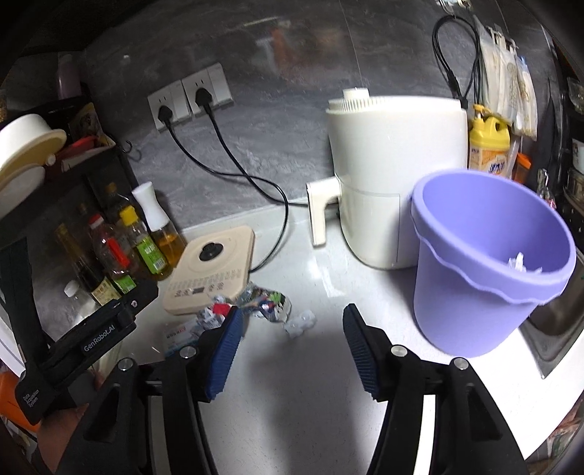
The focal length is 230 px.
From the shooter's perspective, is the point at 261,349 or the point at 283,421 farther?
the point at 261,349

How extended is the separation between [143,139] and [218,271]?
1.153ft

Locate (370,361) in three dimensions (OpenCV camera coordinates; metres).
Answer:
(0.030, 0.043, 0.075)

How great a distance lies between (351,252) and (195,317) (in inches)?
11.50

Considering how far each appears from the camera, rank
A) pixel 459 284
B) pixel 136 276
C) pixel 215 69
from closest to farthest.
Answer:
pixel 459 284
pixel 215 69
pixel 136 276

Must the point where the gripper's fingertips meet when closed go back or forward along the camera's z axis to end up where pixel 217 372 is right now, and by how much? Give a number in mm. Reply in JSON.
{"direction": "back", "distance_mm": 59}

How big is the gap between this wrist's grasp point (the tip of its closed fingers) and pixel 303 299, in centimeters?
21.5

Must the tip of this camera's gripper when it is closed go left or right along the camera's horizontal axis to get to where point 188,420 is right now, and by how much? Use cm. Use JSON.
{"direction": "left", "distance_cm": 2.8}

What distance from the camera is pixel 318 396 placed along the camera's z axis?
0.710 feet

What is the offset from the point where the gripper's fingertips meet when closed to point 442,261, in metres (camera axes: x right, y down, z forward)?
(0.112, -0.028, 0.012)

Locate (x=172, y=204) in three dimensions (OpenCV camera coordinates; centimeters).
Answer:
(-29.2, -11.3, 48.6)

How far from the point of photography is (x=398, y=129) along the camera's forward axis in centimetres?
20.4

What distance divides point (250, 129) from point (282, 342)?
0.394m

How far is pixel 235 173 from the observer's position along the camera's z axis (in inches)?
17.98

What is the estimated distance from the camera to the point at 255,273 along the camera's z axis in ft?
1.360

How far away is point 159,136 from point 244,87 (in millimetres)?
212

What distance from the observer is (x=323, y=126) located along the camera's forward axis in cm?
40.7

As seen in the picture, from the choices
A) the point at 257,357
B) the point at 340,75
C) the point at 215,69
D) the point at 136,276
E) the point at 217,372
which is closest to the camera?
the point at 217,372

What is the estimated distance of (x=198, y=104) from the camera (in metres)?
0.343

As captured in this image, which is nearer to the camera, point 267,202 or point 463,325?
point 463,325

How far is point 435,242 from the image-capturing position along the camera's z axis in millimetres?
145

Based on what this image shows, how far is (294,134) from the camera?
41.4 centimetres

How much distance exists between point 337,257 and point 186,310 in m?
0.282

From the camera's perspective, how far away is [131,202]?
0.405 metres

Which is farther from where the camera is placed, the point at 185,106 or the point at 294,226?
the point at 294,226

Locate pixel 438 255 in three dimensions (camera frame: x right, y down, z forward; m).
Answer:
(0.112, 0.004, 0.145)

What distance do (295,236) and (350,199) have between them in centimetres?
18.9
